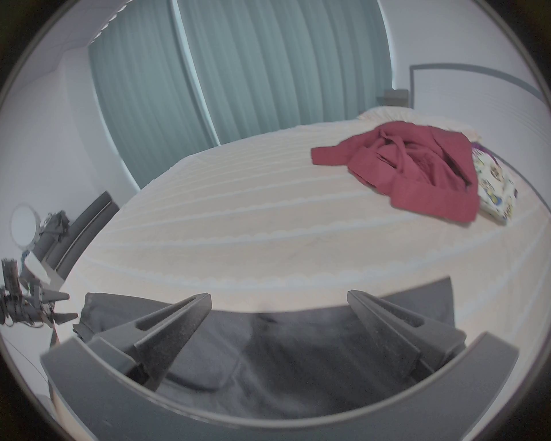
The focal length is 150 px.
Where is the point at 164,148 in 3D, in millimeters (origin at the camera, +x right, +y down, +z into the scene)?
(-1318, -865, 1406)

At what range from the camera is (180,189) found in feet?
1.664

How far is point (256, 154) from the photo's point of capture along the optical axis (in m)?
0.574

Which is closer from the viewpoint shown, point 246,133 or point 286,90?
point 286,90

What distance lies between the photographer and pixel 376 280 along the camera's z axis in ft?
0.436

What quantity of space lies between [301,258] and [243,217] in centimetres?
13.9

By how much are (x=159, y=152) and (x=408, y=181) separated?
86.88 inches

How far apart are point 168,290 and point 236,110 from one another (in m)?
1.495

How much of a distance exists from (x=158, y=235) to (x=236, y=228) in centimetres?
21.7

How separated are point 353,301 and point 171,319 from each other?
101 mm

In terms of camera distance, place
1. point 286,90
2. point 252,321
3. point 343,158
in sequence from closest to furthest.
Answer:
point 252,321 < point 343,158 < point 286,90

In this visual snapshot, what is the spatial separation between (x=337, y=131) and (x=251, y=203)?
2.074ft

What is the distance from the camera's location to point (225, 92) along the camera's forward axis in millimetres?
1040

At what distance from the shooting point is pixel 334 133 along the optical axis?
23.92 inches

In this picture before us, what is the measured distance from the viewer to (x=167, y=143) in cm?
136.8

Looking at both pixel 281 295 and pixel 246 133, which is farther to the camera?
pixel 246 133

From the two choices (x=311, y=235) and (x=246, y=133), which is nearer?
(x=311, y=235)

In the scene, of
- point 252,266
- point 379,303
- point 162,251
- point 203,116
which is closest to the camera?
point 379,303

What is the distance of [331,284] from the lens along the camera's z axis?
0.145 m

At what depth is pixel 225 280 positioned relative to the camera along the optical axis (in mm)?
178

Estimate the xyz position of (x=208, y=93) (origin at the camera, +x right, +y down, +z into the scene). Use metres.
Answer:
(-0.616, -1.179, 1.039)

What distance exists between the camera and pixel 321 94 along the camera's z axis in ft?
3.333

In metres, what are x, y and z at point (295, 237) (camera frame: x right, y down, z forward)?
(0.029, 0.024, 0.205)
